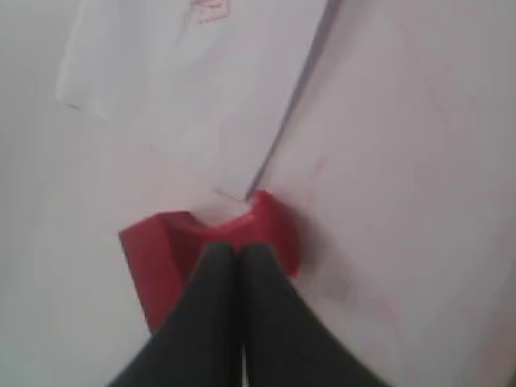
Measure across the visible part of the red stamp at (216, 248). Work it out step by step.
True size: about 5.5 cm
Opposite edges: (133, 280), (295, 218)
Size in pixels = sqrt((295 - 133)^2 + (280 - 218)^2) = 173 px
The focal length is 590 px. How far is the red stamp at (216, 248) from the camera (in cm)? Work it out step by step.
Distance from the camera = focal length * true size / size in pixels = 590 * 5.5 / 173 = 18.8 cm
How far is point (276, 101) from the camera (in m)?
0.199
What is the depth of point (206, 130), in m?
0.212
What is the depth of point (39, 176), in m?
0.250
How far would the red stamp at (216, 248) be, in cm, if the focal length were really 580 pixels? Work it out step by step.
Distance from the camera = focal length * true size / size in pixels = 580 * 5.5 / 173 = 18.4 cm
